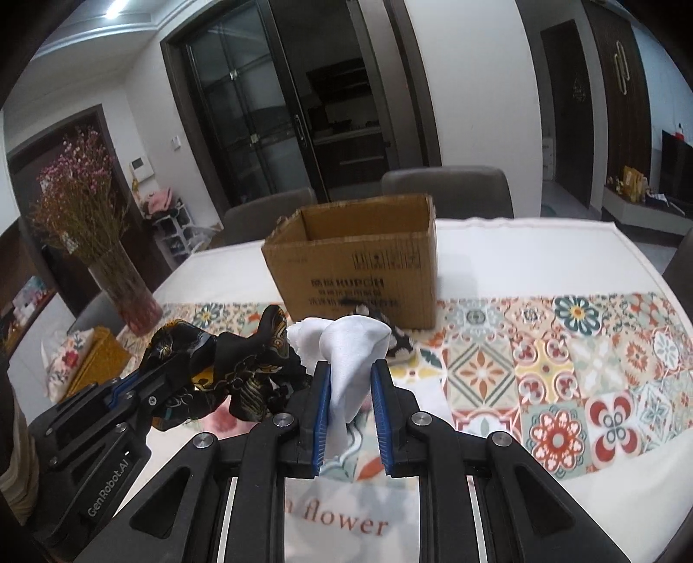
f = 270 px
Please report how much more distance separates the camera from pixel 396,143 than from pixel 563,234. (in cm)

approx. 93.1cm

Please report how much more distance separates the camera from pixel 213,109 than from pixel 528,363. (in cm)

approx. 101.8cm

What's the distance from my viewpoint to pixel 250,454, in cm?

approx. 6.1cm

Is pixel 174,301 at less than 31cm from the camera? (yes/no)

no

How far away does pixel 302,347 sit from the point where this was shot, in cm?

approx. 12.3cm

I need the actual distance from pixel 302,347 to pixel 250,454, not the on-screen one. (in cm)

approx. 6.5cm

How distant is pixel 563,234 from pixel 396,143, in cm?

approx. 123.5cm

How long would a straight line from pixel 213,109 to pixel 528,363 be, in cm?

approx. 205.9cm

